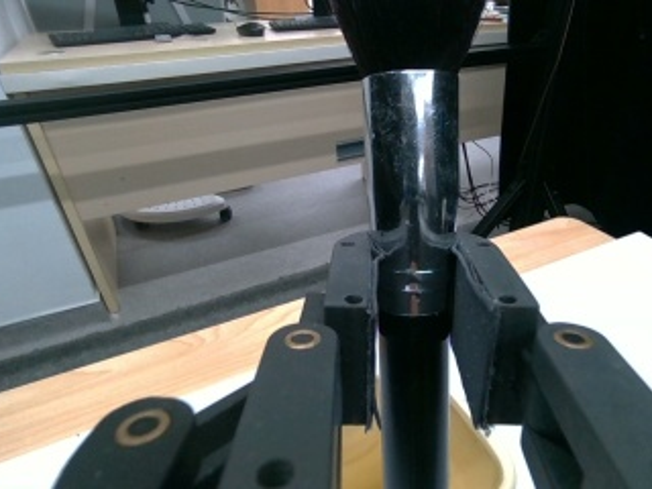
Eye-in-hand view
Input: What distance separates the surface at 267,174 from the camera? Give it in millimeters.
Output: 1436 mm, roughly.
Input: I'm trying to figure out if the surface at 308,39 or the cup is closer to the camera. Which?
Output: Should be the cup.
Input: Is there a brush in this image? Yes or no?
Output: yes
